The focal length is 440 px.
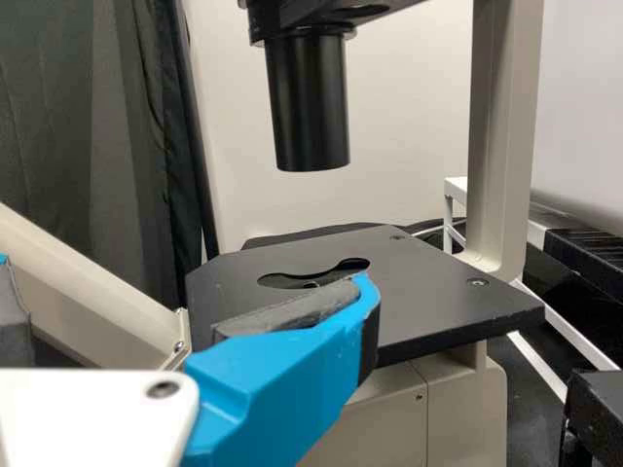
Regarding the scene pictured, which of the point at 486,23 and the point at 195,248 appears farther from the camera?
the point at 195,248

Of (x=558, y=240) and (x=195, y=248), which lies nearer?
(x=558, y=240)

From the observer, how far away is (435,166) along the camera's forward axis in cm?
112.4

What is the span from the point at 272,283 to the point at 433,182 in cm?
91.5

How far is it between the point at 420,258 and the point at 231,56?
90.6 cm

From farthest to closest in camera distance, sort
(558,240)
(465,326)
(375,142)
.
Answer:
1. (375,142)
2. (558,240)
3. (465,326)

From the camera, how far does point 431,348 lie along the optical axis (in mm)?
224

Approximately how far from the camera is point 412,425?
0.272 m

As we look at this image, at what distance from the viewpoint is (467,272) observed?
0.279 metres

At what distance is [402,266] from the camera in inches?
11.81

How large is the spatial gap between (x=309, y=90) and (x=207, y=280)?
0.485ft

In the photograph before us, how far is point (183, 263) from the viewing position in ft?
3.788

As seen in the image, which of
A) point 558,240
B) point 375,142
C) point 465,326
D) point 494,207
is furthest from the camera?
point 375,142

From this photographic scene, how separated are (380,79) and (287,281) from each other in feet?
2.873

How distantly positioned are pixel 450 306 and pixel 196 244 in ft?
3.236

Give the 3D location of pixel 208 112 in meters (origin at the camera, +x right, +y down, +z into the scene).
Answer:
(-0.250, -0.296, 1.103)

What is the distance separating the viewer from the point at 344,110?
0.861 ft

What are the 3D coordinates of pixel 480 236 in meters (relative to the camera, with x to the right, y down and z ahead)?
(0.124, 0.005, 0.318)

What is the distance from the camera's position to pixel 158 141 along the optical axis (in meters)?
1.076

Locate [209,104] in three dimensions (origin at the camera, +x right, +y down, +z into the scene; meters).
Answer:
(-0.246, -0.314, 1.098)

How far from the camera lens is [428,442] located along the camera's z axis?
27.9 centimetres

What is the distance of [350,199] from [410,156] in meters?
0.186

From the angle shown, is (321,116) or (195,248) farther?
(195,248)
